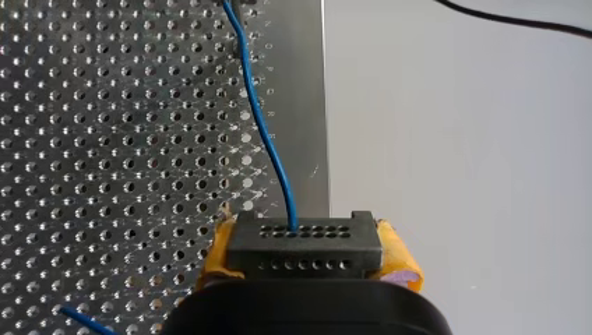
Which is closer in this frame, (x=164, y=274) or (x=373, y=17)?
(x=164, y=274)

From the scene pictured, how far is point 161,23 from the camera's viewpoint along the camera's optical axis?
0.371 metres

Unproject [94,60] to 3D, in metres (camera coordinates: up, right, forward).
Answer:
(0.103, -0.177, 0.367)

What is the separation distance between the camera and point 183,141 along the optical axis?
36.7 centimetres

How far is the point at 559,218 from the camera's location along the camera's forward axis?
39.8cm

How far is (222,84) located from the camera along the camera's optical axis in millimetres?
372

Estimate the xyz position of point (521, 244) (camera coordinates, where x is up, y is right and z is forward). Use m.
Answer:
(-0.061, 0.209, 0.395)

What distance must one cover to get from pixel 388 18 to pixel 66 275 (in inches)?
14.29

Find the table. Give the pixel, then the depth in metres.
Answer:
[105,140], 0.363 metres

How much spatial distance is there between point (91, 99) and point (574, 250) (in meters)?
0.462

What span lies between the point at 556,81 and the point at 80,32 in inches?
17.21

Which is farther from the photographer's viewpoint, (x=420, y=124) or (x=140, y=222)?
(x=420, y=124)

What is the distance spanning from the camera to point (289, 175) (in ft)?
1.225

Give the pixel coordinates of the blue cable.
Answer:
[267,141]

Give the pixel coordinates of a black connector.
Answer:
[303,244]

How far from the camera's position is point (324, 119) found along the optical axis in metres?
0.379

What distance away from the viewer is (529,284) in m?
0.396

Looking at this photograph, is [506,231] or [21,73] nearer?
[21,73]

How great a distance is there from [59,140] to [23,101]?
0.045 meters

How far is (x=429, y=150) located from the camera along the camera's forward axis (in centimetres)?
38.9
